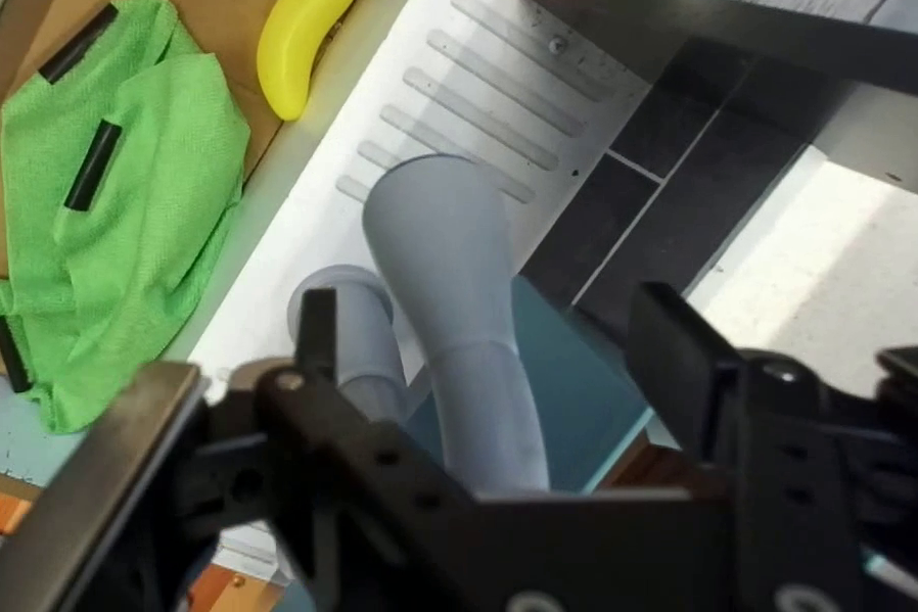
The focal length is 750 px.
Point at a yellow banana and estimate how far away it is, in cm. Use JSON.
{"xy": [305, 30], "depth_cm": 37.8}
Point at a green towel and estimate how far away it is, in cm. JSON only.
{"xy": [141, 184], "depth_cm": 37.6}
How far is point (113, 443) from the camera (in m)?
0.10
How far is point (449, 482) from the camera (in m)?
0.09
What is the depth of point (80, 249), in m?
0.39
